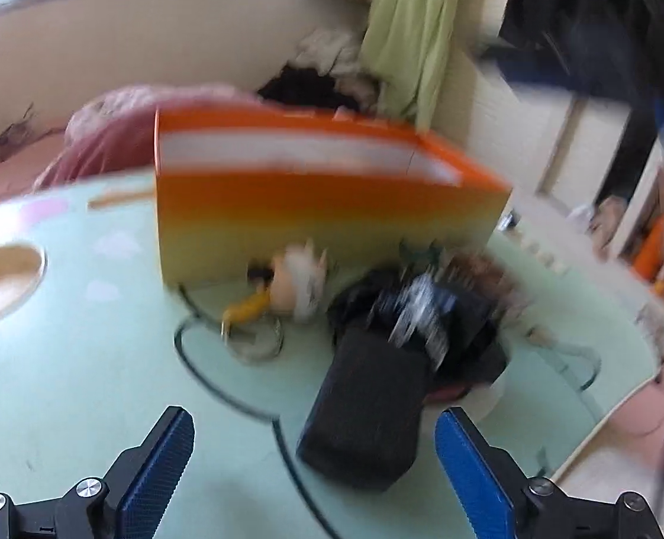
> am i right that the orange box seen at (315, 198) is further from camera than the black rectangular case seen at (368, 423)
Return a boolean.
true
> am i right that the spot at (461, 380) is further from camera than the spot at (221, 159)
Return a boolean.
false
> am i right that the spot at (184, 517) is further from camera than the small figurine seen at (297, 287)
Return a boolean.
false
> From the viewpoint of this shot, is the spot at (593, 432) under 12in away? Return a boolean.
true
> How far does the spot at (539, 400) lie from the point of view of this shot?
The distance from the camera to the spot at (539, 400) is 7.0in.
